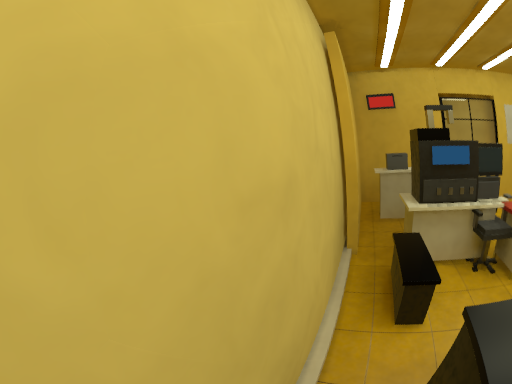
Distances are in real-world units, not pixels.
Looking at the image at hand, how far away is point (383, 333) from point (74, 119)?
82.80 inches

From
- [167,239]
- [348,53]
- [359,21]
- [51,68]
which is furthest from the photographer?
[348,53]

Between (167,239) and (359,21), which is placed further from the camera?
(359,21)

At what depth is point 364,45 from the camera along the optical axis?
2.902 m

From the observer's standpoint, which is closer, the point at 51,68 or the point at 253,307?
the point at 51,68

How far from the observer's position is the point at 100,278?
0.216 meters

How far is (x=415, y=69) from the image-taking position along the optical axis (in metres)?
3.624

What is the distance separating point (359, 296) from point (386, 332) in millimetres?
563

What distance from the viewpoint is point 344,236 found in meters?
2.879

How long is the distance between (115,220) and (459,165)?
9.359 ft

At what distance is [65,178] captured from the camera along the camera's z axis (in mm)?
185

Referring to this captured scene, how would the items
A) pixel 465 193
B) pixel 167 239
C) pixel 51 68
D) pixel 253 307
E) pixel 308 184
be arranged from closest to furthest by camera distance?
pixel 51 68, pixel 167 239, pixel 253 307, pixel 308 184, pixel 465 193

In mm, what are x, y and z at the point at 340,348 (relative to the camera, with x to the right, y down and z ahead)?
(656, 1215, 1298)

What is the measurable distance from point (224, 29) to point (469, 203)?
111.50 inches

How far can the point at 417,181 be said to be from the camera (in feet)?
6.733

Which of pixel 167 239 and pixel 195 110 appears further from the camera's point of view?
pixel 195 110

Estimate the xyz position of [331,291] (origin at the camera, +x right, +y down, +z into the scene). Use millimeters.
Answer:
(752, 992, 1929)

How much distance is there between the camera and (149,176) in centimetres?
30.0

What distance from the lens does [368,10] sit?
6.011 ft

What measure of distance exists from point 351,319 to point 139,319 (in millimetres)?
1924

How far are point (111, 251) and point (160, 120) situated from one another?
212mm

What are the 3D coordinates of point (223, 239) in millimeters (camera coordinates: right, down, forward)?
(-70, 102, 459)

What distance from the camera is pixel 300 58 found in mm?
1134
